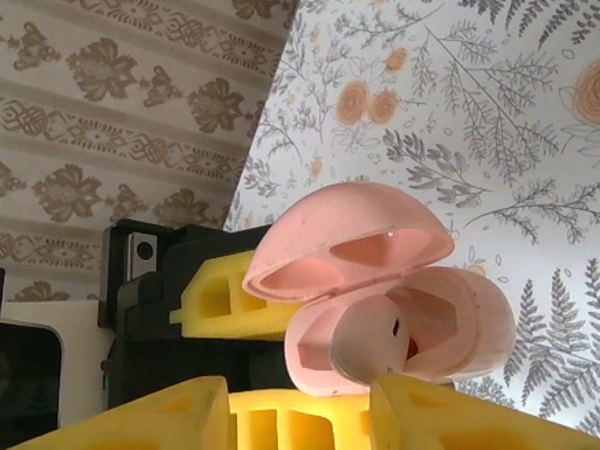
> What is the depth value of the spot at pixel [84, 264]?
62.4 cm.
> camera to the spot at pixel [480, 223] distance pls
34.0 cm.
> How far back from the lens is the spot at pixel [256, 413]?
12.8 cm.
